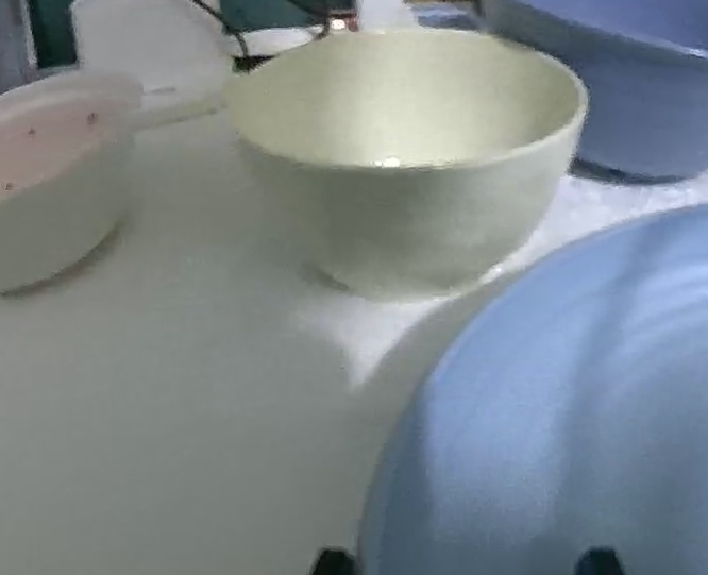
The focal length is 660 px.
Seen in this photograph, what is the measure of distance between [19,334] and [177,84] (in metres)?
0.201

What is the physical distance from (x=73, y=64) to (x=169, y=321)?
0.316 meters

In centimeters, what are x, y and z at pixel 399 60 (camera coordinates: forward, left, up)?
(25.8, -1.6, 9.4)

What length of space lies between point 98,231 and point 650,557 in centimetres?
22.7

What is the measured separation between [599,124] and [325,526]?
0.603 ft

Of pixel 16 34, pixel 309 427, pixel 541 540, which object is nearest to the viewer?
pixel 541 540

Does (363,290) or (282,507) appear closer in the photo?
(282,507)

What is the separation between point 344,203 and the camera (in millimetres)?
183

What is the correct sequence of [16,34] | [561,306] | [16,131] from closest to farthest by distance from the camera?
[561,306] < [16,131] < [16,34]

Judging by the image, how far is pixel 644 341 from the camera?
15.2 centimetres

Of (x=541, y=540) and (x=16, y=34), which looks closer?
(x=541, y=540)

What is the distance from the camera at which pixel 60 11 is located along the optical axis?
1.314 feet

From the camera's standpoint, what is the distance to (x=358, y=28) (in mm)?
363

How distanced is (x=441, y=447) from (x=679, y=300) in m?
0.079

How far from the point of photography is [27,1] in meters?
0.357

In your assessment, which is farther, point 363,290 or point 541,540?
point 363,290

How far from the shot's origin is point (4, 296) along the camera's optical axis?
252mm

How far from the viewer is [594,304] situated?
6.04 inches

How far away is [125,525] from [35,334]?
10.0cm

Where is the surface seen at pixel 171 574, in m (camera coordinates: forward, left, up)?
(0.156, 0.050, -0.072)

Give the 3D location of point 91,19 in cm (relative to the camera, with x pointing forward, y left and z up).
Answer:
(35.3, 16.2, 16.7)

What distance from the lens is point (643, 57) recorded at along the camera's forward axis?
20.2 centimetres

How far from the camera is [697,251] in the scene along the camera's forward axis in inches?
6.22
